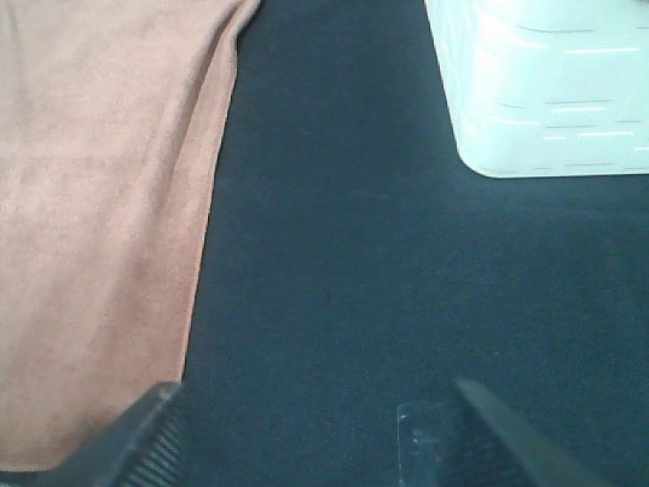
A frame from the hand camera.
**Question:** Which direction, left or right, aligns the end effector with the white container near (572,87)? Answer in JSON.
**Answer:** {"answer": "right"}

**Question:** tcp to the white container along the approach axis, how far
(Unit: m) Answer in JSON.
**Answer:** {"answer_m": 0.281}

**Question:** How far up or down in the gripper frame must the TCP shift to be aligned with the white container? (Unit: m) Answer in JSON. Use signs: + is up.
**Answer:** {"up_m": 0.043}

